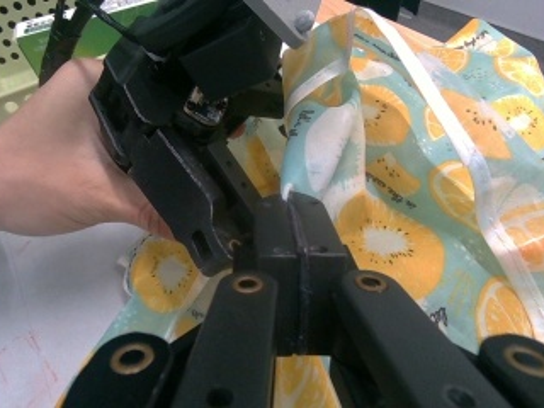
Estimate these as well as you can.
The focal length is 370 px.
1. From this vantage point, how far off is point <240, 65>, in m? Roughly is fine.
0.13 m
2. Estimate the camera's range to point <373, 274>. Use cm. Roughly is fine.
8 cm
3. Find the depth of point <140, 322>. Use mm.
202 mm
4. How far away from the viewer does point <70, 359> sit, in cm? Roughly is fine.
22 cm
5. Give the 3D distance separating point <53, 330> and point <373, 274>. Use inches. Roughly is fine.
9 in
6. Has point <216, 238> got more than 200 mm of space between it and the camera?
No
